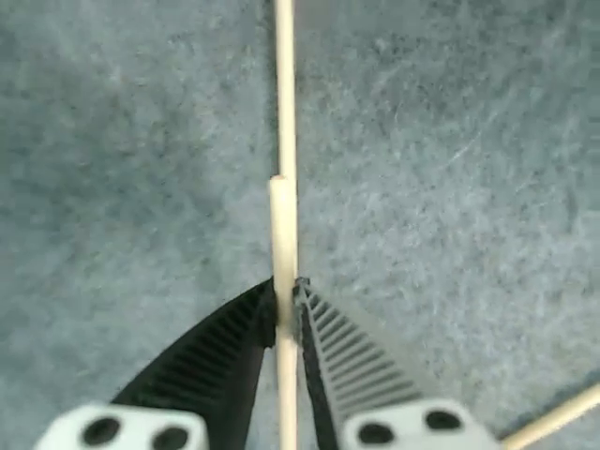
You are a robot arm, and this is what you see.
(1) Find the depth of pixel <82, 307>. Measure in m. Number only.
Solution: 0.187
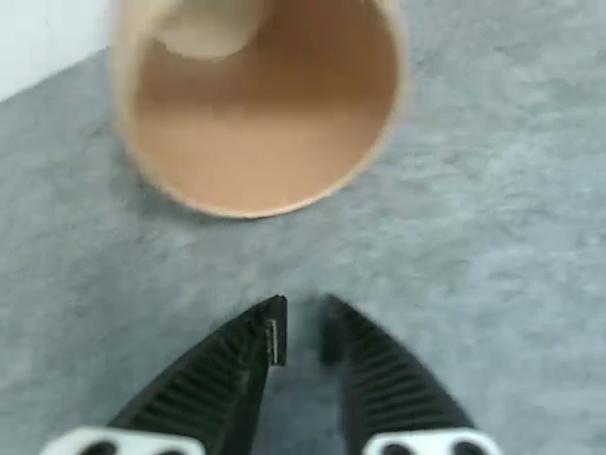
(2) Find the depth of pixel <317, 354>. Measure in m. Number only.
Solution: 0.124
